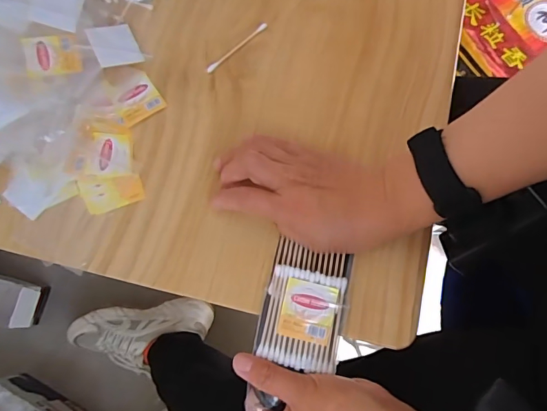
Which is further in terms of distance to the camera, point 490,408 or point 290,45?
point 290,45

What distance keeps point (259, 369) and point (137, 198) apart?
168mm

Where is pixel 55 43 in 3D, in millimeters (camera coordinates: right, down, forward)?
(-194, -145, 377)

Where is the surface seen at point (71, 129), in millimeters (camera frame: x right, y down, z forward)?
(-171, -64, 358)

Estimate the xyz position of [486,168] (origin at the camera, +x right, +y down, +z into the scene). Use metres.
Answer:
(0.126, -0.022, 0.251)

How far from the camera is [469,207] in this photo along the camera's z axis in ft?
0.911

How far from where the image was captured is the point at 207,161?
352 millimetres

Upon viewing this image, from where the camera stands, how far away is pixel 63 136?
0.356 meters

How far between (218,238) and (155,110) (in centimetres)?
13.1

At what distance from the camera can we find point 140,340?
2.397 ft

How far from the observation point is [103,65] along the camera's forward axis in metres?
0.374

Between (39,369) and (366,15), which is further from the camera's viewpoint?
(39,369)

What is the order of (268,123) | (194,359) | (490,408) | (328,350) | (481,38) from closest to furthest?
(490,408) < (328,350) < (268,123) < (194,359) < (481,38)

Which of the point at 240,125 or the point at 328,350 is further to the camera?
the point at 240,125

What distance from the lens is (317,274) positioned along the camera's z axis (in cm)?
32.5

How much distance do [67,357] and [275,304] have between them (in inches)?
27.79

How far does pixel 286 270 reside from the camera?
32.6 centimetres

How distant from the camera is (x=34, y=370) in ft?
2.728

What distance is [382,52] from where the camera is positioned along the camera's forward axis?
402 millimetres

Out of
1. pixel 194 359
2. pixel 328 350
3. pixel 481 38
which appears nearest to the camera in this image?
pixel 328 350

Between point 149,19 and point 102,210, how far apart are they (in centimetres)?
18.8

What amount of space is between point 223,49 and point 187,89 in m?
0.053

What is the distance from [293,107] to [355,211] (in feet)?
0.400
